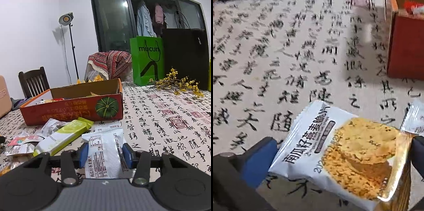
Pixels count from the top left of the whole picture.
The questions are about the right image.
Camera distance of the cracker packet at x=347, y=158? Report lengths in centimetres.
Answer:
13 cm.
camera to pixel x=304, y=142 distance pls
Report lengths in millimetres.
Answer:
142 mm.
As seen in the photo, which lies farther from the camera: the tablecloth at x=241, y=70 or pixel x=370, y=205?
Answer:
The tablecloth at x=241, y=70.
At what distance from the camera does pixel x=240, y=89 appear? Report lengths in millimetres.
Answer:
254 mm.
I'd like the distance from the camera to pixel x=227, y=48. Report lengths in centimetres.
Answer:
32 cm.
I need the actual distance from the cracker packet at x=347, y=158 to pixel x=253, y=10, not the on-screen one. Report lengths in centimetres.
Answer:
37 cm.
